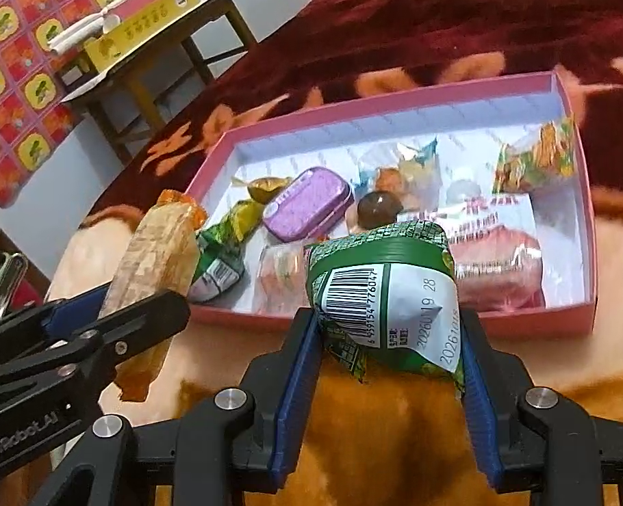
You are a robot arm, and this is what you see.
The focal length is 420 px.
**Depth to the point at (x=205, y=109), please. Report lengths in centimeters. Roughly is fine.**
55 centimeters

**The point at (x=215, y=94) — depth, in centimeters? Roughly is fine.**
59 centimeters

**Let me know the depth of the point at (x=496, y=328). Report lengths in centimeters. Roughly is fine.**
16 centimeters

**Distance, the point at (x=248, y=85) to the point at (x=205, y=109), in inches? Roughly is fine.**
3 inches

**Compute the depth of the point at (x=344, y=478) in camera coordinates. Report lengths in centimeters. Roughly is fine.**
17 centimeters

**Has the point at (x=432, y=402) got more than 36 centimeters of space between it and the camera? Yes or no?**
No

